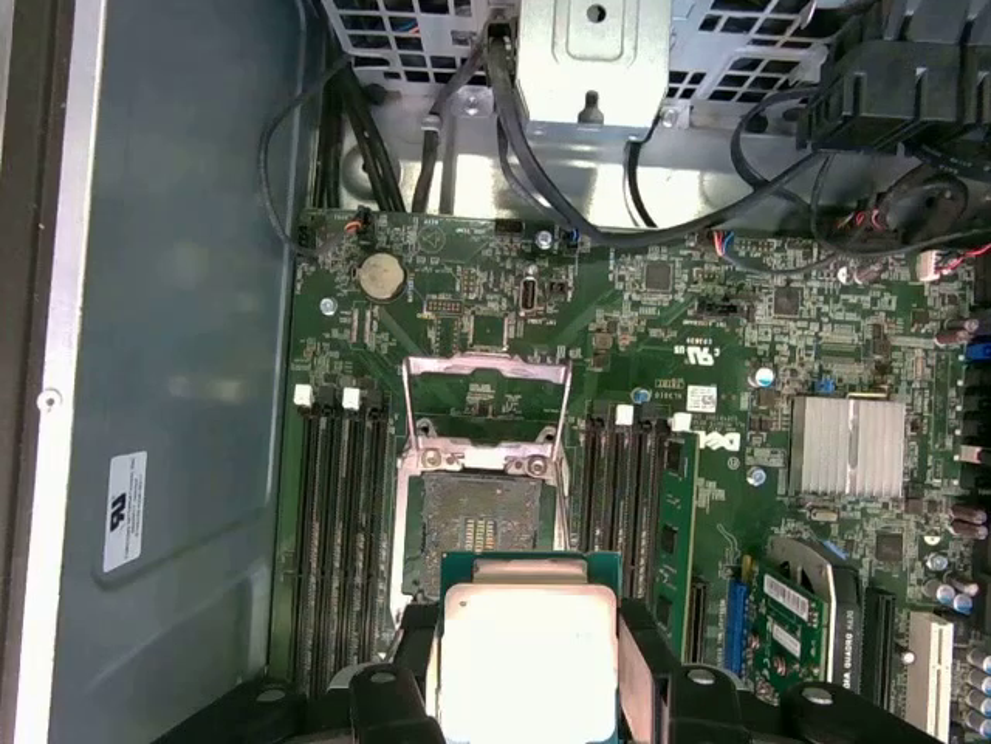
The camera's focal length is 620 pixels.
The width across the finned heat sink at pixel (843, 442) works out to 1.8 inches.
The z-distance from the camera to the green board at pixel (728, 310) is 10.5 inches.
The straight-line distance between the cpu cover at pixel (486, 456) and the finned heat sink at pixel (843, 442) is 6.0 inches.
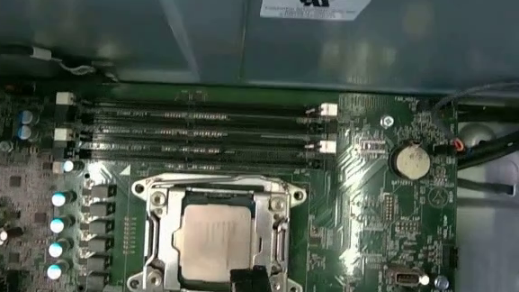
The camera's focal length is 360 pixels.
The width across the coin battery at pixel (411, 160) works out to 0.9 inches.
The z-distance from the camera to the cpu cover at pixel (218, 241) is 8.0 inches.
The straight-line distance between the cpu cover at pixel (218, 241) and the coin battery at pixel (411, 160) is 4.8 inches.
